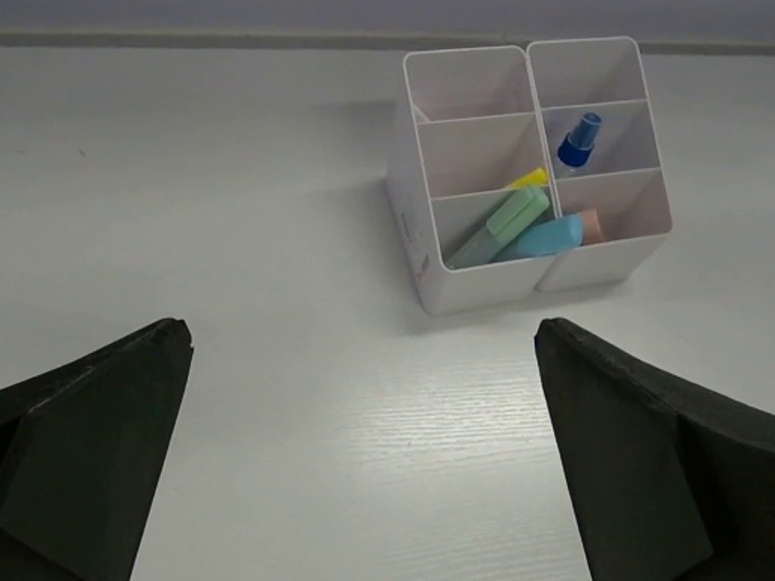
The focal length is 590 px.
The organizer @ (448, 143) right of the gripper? Yes.
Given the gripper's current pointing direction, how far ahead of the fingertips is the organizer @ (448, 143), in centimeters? 26.1
